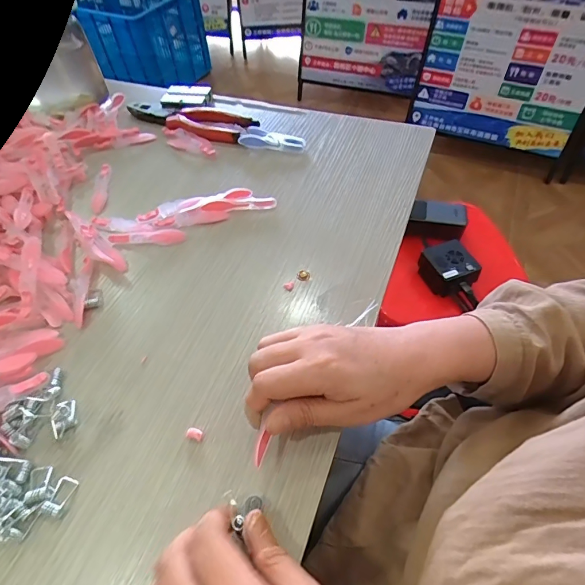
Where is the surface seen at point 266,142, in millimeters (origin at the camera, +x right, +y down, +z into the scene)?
(-31, -182, 475)

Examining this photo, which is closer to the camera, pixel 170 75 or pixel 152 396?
pixel 152 396

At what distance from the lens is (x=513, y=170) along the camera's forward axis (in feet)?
5.84

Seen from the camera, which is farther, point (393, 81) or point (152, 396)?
point (393, 81)

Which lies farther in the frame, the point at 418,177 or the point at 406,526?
the point at 418,177

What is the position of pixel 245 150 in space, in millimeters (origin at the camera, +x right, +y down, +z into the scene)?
(-58, -176, 483)

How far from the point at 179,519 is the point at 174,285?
198 millimetres

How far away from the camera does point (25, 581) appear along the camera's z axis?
0.772 ft

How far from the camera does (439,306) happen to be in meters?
0.68

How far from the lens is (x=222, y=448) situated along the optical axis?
0.28 m

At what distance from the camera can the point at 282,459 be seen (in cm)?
26.8

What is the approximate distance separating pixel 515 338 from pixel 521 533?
14.3 centimetres

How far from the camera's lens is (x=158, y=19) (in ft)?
6.53

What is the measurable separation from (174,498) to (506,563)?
0.638ft

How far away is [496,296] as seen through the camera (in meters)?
0.34

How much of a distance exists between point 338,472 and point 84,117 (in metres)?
0.54

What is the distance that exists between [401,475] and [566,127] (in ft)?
6.60

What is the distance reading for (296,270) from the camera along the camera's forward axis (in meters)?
0.37

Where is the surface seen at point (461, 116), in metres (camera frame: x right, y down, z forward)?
(0.842, -0.876, 1.942)

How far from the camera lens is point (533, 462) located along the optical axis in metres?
0.20

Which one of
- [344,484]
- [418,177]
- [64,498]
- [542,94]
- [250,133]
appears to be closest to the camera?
[64,498]

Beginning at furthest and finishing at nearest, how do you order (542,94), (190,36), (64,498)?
(190,36) > (542,94) > (64,498)

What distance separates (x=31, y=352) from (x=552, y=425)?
394mm
